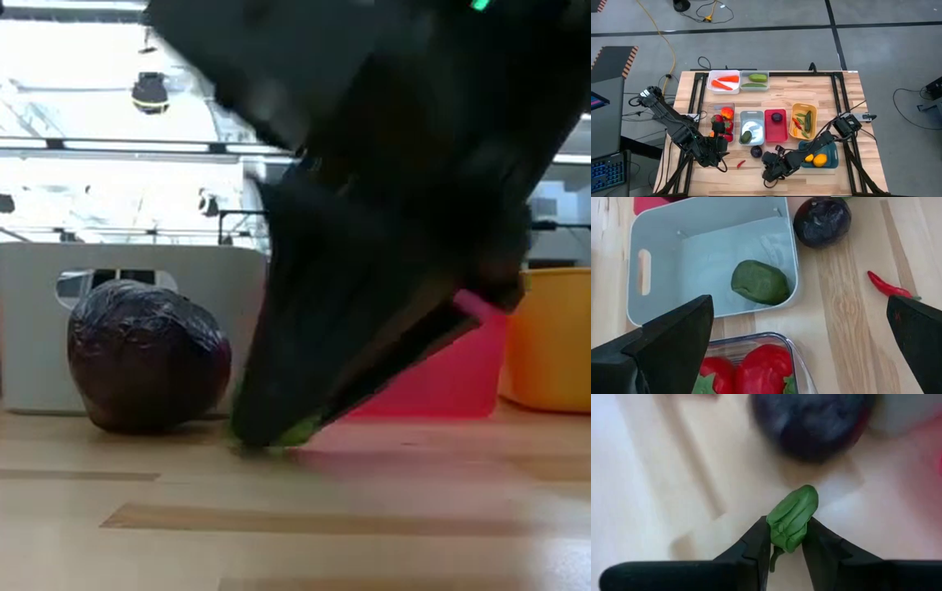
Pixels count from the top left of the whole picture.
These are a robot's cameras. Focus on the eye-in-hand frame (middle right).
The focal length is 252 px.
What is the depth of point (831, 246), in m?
0.315
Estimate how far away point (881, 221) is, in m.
0.307
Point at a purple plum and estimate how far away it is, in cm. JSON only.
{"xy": [822, 220], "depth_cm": 26.8}
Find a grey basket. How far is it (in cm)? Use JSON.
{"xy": [713, 245], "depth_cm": 35.8}
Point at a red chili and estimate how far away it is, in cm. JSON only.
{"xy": [888, 285], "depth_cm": 27.9}
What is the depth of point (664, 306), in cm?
32.3
